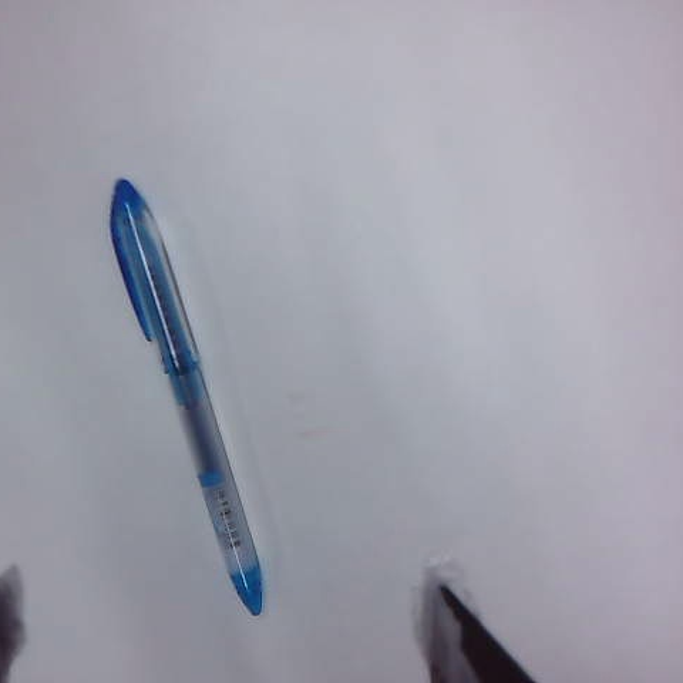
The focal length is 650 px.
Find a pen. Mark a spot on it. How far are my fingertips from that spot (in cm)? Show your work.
Where the fingertips would meet: pixel (206, 591), depth ≈ 9.6 cm
Pen: pixel (187, 392), depth ≈ 22.0 cm
Ahead = object depth - fingertip depth = 22.0 - 9.6 = 12.4 cm
Right of the fingertips ≈ -1.8 cm
Down from the fingertips ≈ -1.9 cm
Straight-line distance = √(ahead² + right² + down²) = √(12.4² + (-1.8)² + (-1.9)²) = 12.7 cm
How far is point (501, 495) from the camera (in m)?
0.224
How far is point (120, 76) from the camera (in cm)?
22.4
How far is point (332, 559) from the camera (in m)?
0.228
